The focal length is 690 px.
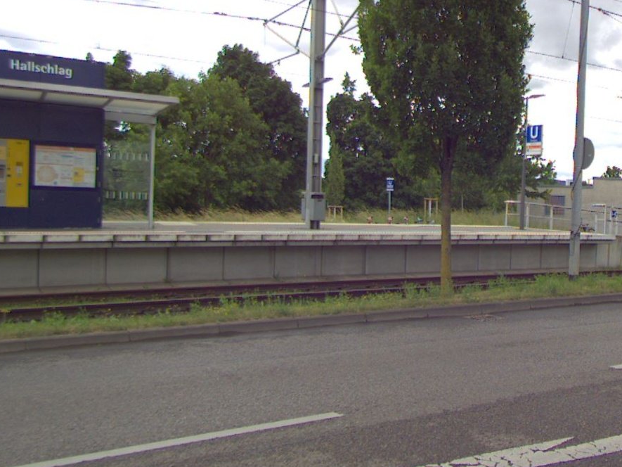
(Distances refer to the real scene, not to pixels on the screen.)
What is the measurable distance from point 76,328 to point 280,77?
34.1 meters

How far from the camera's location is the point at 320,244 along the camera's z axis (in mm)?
16763

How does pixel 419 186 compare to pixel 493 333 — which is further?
pixel 419 186

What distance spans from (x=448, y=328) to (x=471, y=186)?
139ft

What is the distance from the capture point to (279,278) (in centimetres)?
1486

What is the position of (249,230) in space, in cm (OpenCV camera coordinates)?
(-126, -7, 1524)

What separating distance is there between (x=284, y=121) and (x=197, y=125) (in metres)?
4.96

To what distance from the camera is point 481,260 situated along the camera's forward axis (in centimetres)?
1903

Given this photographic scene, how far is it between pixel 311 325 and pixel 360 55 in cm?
532

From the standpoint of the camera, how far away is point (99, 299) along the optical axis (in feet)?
38.9

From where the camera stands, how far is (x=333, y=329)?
331 inches

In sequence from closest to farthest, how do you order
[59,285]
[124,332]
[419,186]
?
[124,332] → [59,285] → [419,186]

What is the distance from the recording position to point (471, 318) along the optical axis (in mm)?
9211

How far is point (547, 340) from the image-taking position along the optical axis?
7671 mm

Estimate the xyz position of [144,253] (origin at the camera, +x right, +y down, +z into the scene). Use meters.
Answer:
(-3.38, 0.39, 15.05)

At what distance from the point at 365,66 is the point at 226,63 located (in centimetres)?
3273

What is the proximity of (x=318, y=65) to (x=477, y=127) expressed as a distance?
723 cm

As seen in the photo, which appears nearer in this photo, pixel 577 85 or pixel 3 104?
pixel 577 85

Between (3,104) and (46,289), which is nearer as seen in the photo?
(46,289)

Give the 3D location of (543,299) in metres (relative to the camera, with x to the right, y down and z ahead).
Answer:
(3.75, 1.04, 10.79)

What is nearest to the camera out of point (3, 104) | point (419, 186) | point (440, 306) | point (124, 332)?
point (124, 332)

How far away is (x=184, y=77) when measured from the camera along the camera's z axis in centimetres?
3881

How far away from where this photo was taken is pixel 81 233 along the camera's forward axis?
13852 millimetres
